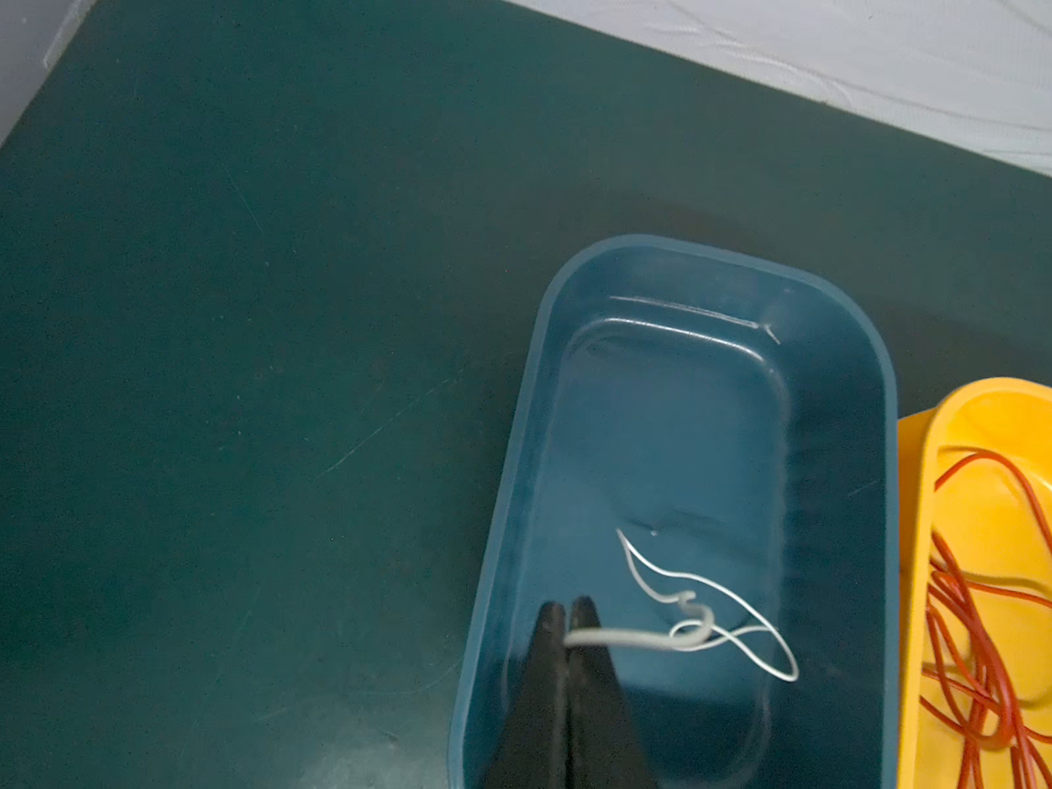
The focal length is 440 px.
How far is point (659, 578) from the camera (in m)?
0.229
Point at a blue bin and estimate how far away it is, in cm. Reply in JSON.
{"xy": [707, 420], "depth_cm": 25.0}
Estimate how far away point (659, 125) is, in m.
0.297
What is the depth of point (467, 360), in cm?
25.0
